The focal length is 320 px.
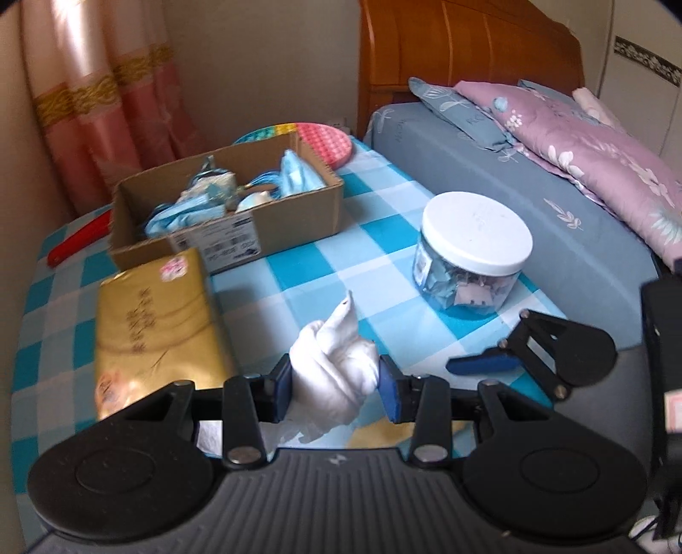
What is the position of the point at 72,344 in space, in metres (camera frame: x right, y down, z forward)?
(-0.270, 0.059, 0.236)

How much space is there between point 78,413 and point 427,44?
1360 mm

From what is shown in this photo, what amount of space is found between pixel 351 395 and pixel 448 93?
1.111 metres

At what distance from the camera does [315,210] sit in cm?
30.0

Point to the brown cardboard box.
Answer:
[273, 217]

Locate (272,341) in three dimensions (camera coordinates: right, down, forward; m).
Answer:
(-0.052, 0.044, 0.251)

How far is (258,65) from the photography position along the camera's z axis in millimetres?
887

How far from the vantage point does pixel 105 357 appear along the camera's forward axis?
16.5cm

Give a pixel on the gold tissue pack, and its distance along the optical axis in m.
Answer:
(154,324), 0.184 m

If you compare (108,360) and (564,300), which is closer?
(108,360)

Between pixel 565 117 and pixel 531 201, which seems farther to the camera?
pixel 565 117

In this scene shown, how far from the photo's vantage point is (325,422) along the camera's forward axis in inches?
5.21

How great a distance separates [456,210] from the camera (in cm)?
25.5

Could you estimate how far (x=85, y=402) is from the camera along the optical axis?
0.199 m

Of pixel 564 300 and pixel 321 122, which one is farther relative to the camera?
pixel 321 122

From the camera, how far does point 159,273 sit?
0.214 metres

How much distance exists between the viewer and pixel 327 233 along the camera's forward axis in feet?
1.089

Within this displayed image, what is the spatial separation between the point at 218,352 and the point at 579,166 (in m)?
0.907

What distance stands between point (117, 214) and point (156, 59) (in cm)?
54.6

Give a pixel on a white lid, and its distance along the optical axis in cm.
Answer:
(473, 252), 22.1 cm
